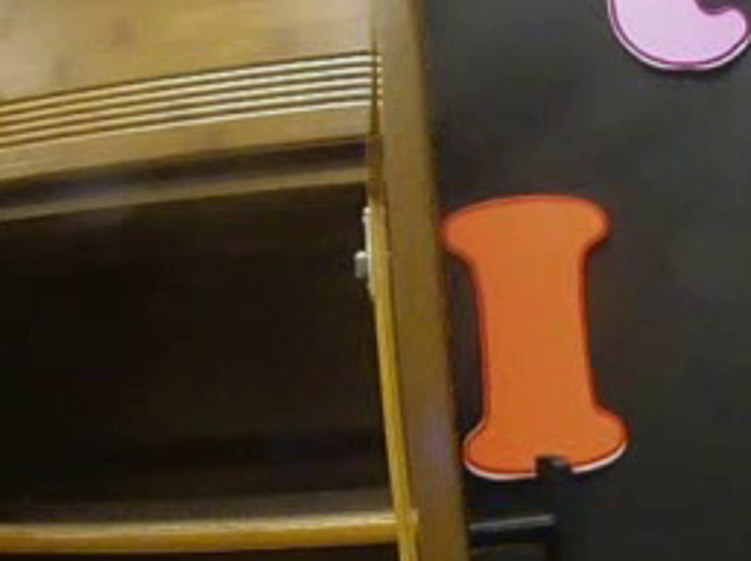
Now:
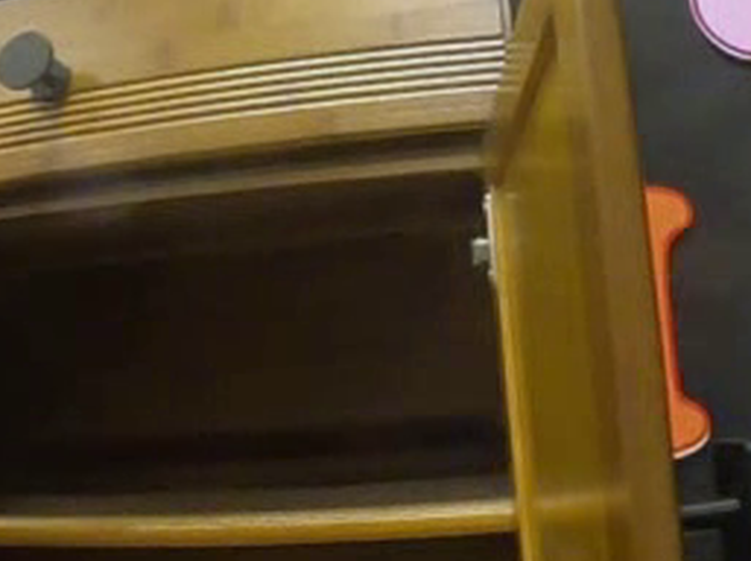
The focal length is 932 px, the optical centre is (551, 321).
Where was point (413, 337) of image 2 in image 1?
[322, 348]
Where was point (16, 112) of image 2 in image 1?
out of view
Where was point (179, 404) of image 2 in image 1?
[96, 415]
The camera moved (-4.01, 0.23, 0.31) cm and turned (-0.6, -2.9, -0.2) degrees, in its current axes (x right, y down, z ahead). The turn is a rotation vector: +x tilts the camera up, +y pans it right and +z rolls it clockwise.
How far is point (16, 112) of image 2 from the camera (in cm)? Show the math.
Same point in image 1: out of view, so can't triangulate
Depth by eye ≈ 51.1 cm
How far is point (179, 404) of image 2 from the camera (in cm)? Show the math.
Same point in image 1: (96, 415)
Lens distortion: too large to triangulate
Depth by eye ≈ 82.6 cm
